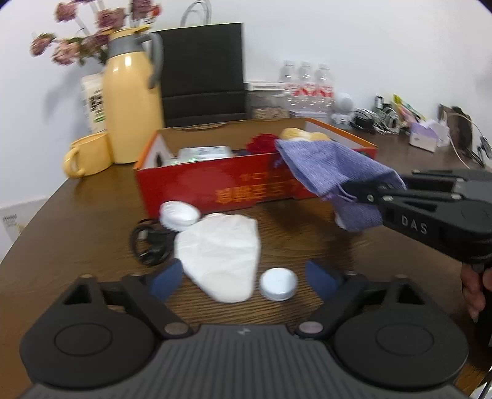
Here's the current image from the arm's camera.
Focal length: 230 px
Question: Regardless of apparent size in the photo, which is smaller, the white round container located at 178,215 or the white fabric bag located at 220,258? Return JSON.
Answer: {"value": "white round container"}

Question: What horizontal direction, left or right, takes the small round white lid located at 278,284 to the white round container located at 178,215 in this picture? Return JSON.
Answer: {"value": "left"}

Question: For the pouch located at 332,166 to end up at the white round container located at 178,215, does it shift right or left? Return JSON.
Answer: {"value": "left"}

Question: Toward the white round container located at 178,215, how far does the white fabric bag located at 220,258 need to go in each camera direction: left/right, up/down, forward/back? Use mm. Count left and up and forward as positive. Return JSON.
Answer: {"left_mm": 47, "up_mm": 37, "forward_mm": 33}

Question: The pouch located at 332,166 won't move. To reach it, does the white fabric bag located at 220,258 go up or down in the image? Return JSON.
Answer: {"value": "up"}

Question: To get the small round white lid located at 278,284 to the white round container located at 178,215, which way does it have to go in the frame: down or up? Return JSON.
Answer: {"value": "up"}

